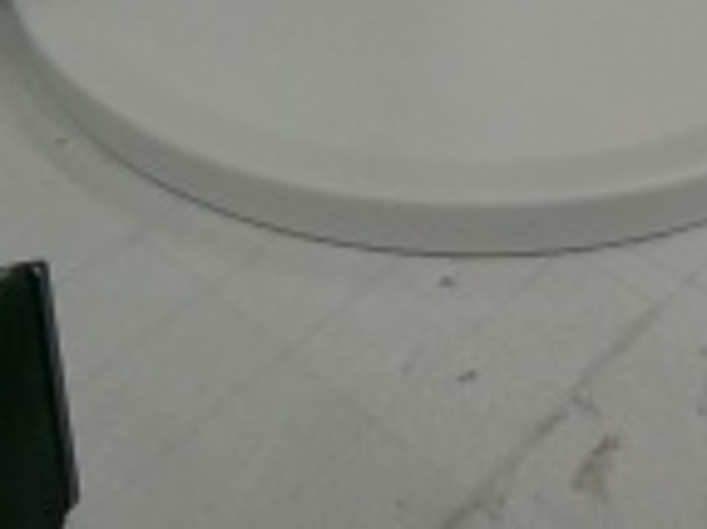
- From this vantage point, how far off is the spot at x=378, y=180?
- Estimated at 18.0 cm.
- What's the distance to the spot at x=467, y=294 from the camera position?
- It's 17.7 cm away.
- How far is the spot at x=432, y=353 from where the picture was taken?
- Looks like 16.9 cm.
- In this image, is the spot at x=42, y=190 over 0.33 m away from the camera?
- no
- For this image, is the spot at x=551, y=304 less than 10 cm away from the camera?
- no
